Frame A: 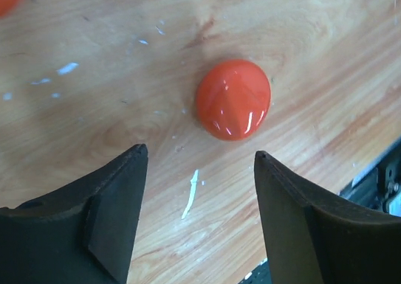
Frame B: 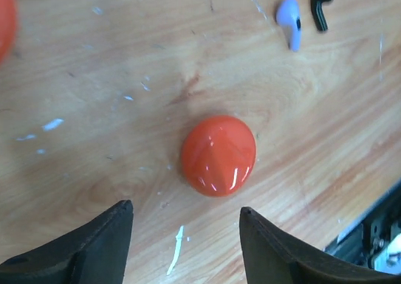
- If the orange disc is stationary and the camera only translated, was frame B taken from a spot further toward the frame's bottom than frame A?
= no
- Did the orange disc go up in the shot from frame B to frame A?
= yes
